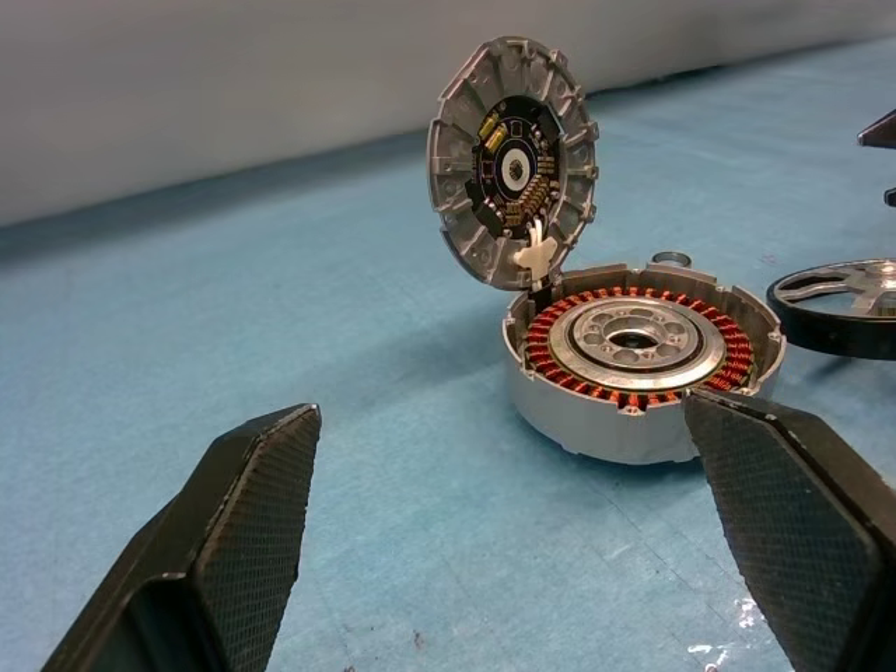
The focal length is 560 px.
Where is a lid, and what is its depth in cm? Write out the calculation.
Location: (511, 168)
Endpoints: (512, 38), (512, 289)
Apparent span = 289 - 38 = 251 px
Real span: about 8.2 cm
Distance from the camera = focal length * real span / apparent span = 560 * 8.2 / 251 = 18.3 cm
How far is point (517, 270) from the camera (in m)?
0.202
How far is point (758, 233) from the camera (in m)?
0.312
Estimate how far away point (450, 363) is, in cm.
23.1
